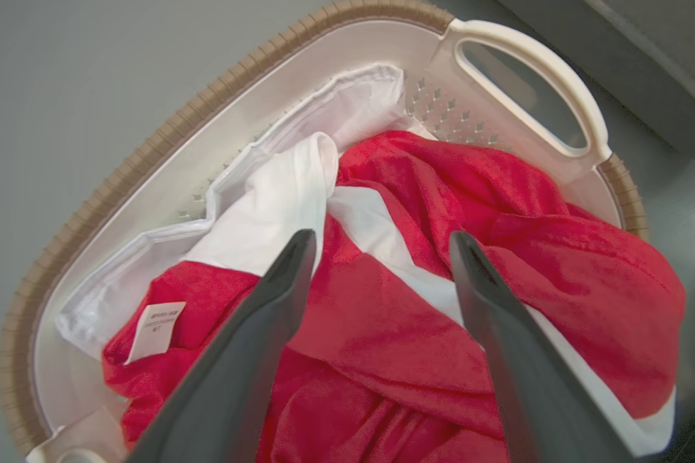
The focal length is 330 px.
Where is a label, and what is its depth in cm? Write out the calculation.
Pixel: (155, 322)
Edges: (137, 326), (170, 339)
Span in pixels = √((170 - 137)² + (339 - 326)²) = 35 px
True span ≈ 2.0 cm
Distance = focal length × true span / span in pixels = 330 × 2.0 / 35 = 18.9 cm
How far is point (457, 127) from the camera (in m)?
0.240
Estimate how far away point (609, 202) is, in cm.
18.7
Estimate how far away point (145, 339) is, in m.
0.172
